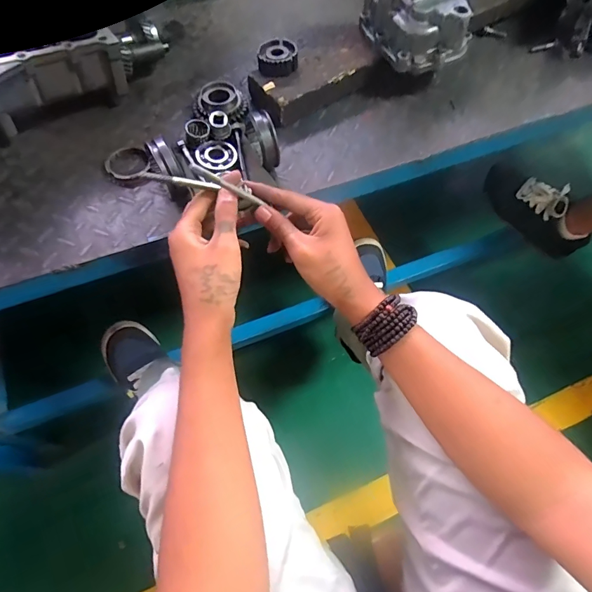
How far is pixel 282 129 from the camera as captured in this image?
58.3 centimetres

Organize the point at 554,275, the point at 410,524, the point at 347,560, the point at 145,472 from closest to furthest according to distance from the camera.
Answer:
the point at 145,472 → the point at 410,524 → the point at 347,560 → the point at 554,275

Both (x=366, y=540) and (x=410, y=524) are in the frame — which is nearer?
(x=410, y=524)

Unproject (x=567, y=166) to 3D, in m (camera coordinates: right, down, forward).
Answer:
(0.884, -0.421, 1.322)

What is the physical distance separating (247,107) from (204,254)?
337 millimetres

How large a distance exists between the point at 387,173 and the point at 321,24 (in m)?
0.338

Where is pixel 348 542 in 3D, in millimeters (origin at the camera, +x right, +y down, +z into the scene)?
(77, 365, 600)

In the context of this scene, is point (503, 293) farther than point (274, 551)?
Yes

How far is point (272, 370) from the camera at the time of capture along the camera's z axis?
35.71 inches

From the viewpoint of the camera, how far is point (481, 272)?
1.384m

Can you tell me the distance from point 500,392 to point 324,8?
70.8 cm

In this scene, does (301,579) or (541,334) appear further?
(541,334)

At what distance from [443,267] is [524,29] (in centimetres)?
54.5

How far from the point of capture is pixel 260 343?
90.3 cm

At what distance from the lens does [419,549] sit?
447 millimetres

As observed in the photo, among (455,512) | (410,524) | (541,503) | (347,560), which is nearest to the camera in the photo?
(541,503)

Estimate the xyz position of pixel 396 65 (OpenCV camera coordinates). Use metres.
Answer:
(0.144, -0.329, 0.580)

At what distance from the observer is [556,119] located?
601 mm

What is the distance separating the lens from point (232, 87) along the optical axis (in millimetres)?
581

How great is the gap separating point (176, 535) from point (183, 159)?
0.421 meters

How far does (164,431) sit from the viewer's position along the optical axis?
380 millimetres

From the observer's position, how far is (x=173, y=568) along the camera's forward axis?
30.1 cm

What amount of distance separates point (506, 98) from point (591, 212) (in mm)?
849
